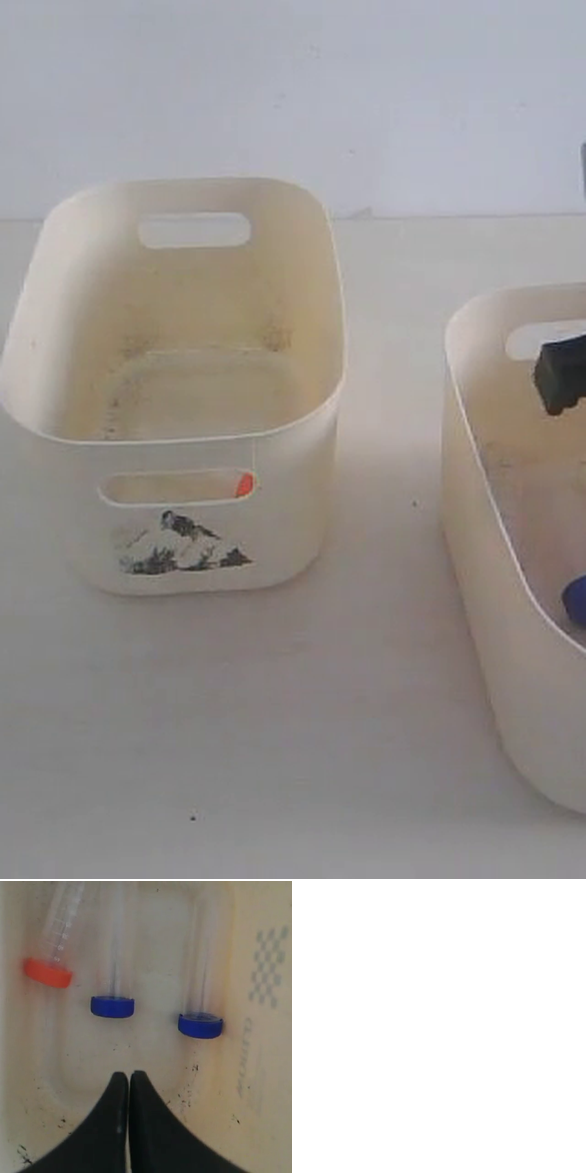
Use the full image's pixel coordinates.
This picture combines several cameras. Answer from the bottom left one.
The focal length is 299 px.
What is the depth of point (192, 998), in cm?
25.2
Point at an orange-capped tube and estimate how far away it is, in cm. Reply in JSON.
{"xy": [47, 972], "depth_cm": 21.9}
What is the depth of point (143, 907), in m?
0.24
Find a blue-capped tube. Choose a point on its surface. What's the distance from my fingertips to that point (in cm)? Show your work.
Where the fingertips would meet: pixel (129, 1093), depth: about 12.0 cm
Blue-capped tube: pixel (112, 1005), depth: about 22.1 cm
Ahead = object depth - fingertip depth = 22.1 - 12.0 = 10.1 cm
Right of the fingertips: about -1.3 cm
Down from the fingertips: about -3.8 cm
Distance = sqrt(ahead^2 + right^2 + down^2) = sqrt(10.1^2 + (-1.3)^2 + (-3.8)^2) = 10.9 cm
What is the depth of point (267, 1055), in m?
0.17
